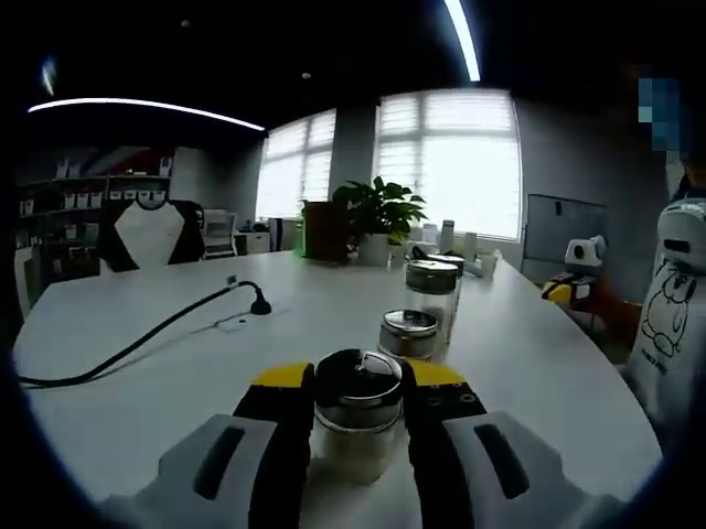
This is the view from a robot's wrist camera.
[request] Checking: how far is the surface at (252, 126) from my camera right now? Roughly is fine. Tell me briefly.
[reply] Roughly 3.2 m from the viewpoint.
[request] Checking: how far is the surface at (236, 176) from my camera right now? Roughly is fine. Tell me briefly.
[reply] Roughly 4.2 m from the viewpoint.
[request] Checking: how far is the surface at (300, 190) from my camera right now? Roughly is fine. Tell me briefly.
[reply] Roughly 3.4 m from the viewpoint.
